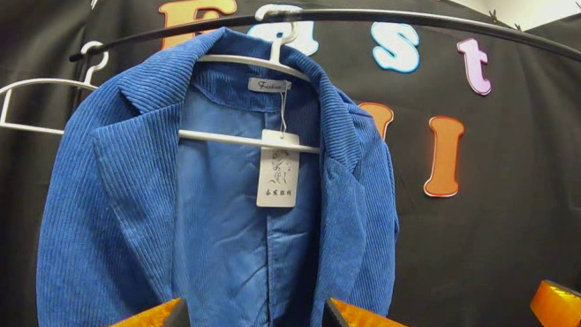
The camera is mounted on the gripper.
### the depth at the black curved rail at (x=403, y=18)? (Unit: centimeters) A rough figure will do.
The camera sees the black curved rail at (x=403, y=18) at a depth of 26 cm.

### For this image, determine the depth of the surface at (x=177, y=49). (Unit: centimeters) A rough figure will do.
The surface at (x=177, y=49) appears at a camera distance of 21 cm.

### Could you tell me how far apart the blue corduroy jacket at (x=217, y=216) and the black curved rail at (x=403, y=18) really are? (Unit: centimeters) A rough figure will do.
As the crow flies, the blue corduroy jacket at (x=217, y=216) to the black curved rail at (x=403, y=18) is 33 cm.

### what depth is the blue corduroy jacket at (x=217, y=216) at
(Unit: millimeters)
The camera is separated from the blue corduroy jacket at (x=217, y=216) by 293 mm.

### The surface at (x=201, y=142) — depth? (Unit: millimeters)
The distance from the camera to the surface at (x=201, y=142) is 259 mm.

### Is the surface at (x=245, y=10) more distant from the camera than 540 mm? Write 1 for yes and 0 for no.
1

